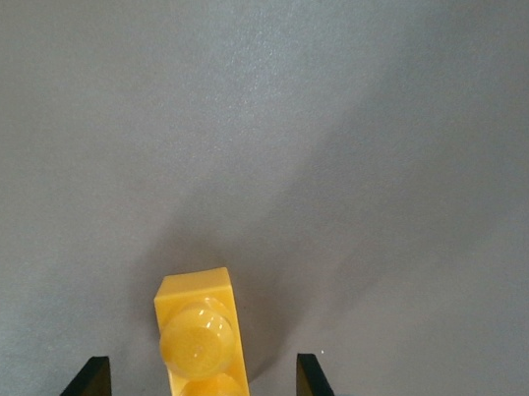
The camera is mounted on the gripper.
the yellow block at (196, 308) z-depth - 6 in
